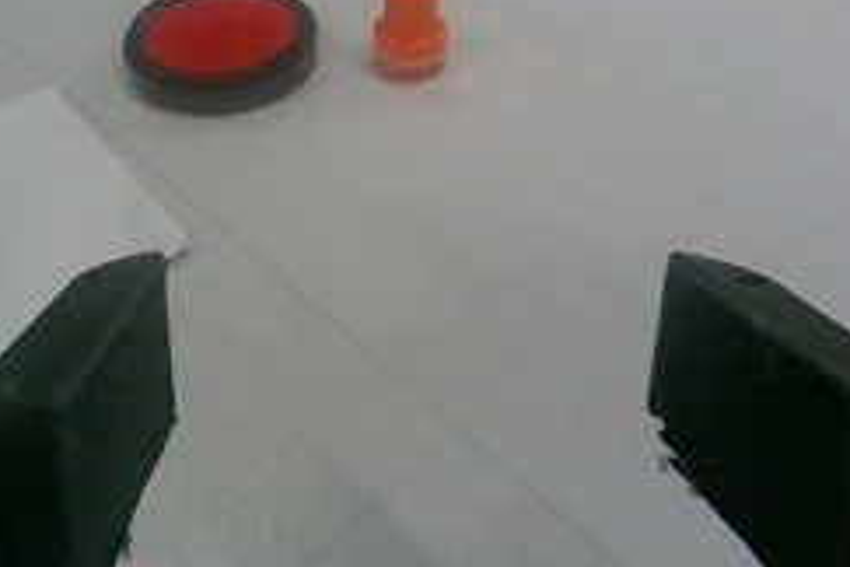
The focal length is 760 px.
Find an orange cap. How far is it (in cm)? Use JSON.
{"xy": [411, 33], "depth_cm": 25.8}
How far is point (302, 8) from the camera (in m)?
0.278
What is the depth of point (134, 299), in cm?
8.6
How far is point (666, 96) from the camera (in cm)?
25.7
